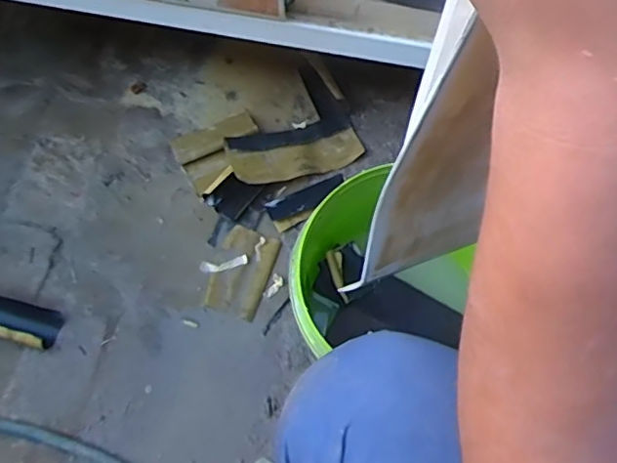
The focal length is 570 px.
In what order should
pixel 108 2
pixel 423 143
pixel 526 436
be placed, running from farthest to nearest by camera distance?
1. pixel 108 2
2. pixel 423 143
3. pixel 526 436

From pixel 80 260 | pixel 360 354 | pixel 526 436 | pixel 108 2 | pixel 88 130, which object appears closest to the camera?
pixel 526 436

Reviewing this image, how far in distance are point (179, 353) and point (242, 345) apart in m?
0.091

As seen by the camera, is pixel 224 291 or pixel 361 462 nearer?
pixel 361 462

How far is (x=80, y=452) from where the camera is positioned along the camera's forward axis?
0.748m

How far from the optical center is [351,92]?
39.34 inches

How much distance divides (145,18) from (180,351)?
1.497ft

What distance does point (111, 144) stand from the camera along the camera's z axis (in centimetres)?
95.4

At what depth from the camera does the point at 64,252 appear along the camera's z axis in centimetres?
87.0

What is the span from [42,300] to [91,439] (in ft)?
0.690

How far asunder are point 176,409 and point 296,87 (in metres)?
0.582

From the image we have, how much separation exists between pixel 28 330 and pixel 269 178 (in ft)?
1.385

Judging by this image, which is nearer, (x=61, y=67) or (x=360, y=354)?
(x=360, y=354)

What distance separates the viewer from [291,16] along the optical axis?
0.700m

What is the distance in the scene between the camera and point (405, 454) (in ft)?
1.102

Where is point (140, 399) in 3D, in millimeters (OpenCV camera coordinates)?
(-232, 232, 786)

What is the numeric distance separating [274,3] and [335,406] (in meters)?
0.506

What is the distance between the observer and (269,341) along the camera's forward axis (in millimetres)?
844

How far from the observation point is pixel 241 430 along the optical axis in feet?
2.581

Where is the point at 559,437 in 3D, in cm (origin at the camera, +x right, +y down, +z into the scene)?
(10.3, 8.4, 23.4)

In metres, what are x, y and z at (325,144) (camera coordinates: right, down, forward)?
(0.029, -0.150, 0.978)

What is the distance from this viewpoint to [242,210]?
3.026ft

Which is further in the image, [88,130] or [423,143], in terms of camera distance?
[88,130]
